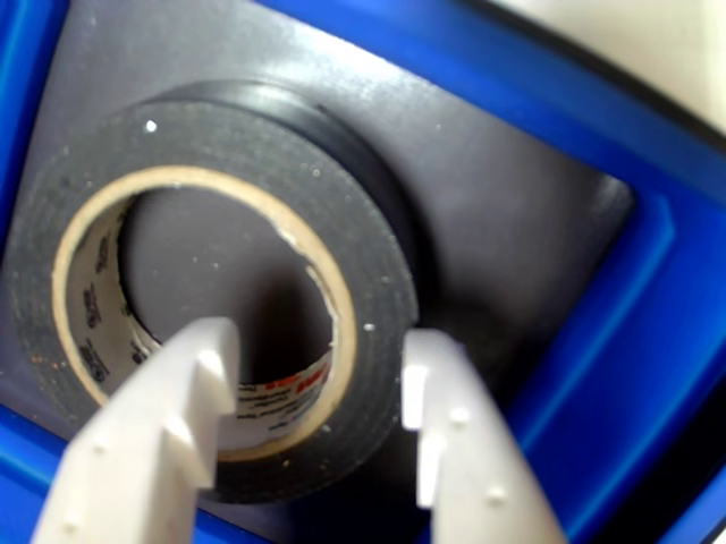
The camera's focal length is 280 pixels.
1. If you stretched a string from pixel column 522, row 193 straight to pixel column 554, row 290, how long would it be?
Roughly 46 millimeters.
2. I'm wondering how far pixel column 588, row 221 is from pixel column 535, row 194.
Approximately 25 millimeters.
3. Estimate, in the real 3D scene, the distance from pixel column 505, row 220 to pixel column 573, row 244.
roughly 31 millimeters
